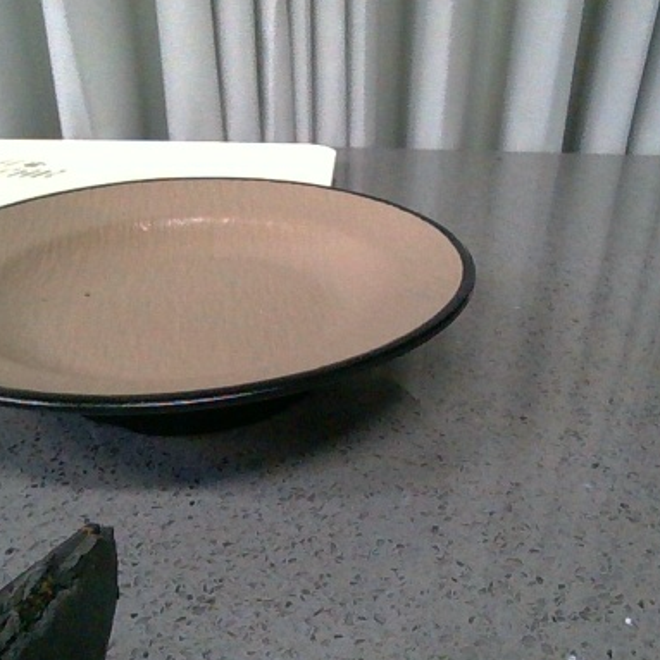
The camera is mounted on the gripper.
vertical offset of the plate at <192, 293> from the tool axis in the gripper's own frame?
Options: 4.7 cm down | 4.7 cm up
4.7 cm down
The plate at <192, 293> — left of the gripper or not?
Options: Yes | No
Yes
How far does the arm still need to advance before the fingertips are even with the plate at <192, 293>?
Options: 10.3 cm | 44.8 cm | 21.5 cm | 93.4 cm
21.5 cm
